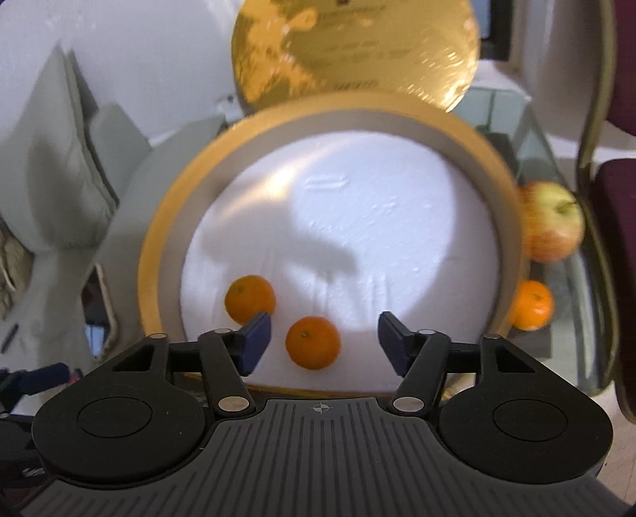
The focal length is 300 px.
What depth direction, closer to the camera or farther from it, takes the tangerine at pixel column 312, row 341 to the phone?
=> farther
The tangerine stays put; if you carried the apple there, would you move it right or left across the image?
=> left
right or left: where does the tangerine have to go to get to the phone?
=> left
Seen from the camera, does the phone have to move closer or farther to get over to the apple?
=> closer
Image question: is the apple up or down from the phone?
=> up
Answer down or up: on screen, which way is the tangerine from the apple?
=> down
